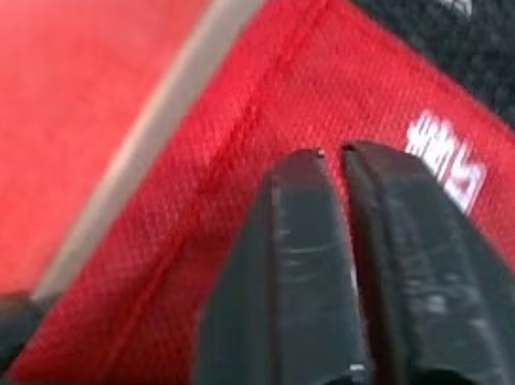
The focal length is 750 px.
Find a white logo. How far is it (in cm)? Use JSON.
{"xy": [434, 142], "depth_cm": 13.2}
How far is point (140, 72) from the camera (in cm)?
13.1
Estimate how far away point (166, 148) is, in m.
0.114
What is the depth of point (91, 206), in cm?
11.6
